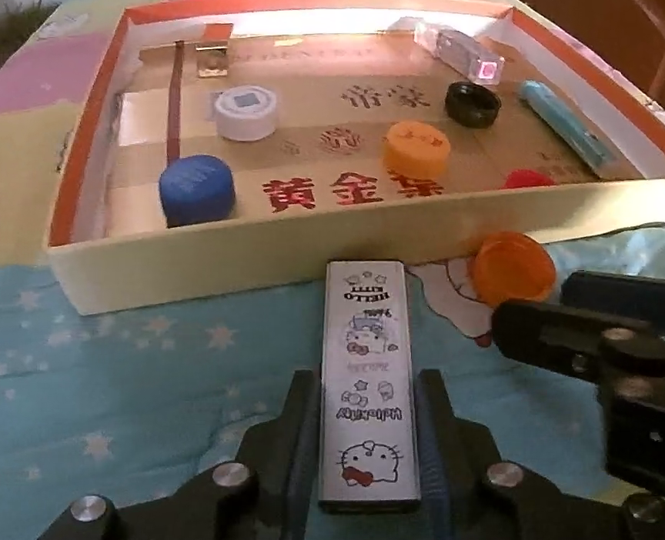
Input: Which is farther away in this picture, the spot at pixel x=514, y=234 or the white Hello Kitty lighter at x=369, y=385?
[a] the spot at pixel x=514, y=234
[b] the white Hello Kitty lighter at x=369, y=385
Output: a
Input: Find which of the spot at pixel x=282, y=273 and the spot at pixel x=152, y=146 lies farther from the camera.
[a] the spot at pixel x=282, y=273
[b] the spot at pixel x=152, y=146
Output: b
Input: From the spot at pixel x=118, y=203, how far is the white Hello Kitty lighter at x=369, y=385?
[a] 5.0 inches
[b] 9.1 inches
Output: a
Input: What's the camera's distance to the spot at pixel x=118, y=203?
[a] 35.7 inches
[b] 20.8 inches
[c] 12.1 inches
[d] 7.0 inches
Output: d
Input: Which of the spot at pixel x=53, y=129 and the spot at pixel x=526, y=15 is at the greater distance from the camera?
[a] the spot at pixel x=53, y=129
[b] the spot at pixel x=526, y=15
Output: b
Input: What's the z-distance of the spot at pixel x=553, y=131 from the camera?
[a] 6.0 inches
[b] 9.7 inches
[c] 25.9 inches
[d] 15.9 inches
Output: b
